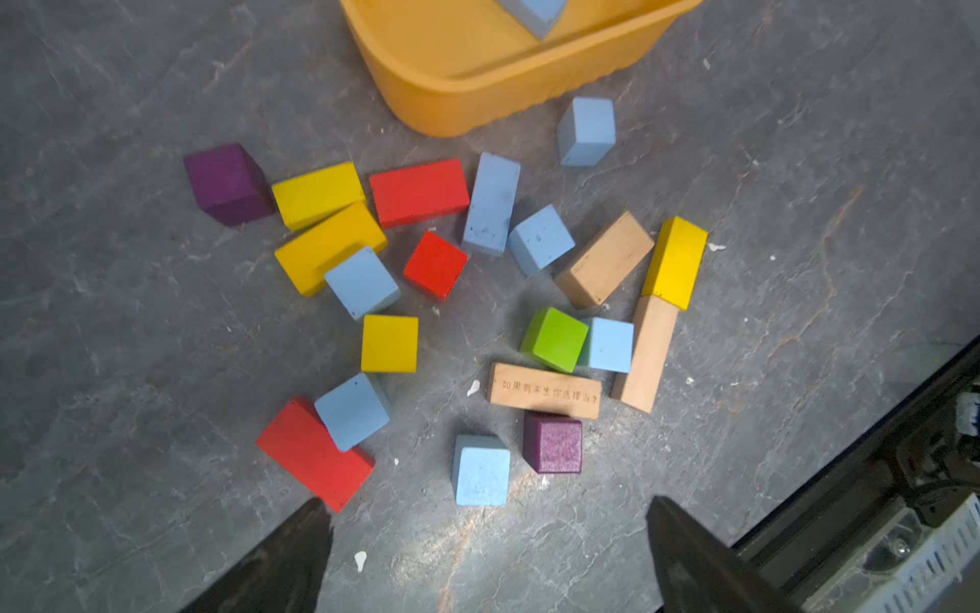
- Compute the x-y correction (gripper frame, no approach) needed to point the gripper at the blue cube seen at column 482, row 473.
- left by 0.003 metres and down by 0.079 metres
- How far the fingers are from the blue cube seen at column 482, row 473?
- roughly 0.108 metres
